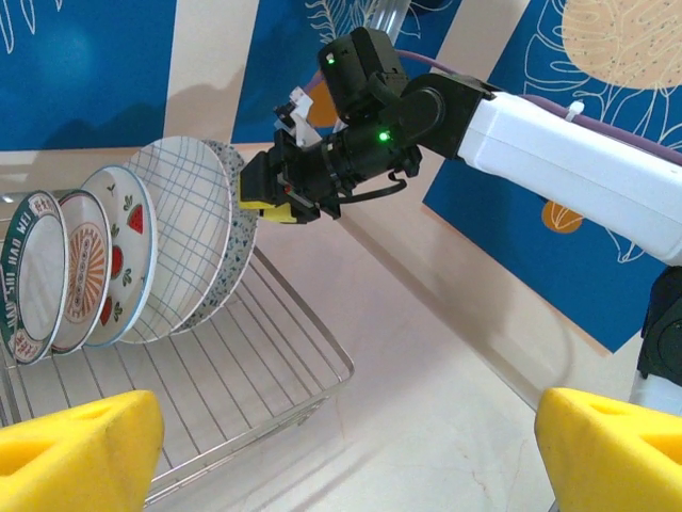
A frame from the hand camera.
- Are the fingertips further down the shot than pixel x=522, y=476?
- no
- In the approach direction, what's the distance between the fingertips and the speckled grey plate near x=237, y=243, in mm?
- 337 mm
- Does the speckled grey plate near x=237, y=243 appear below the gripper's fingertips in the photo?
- no
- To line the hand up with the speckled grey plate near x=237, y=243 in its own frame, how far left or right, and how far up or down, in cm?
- left 11.5 cm, down 11.0 cm
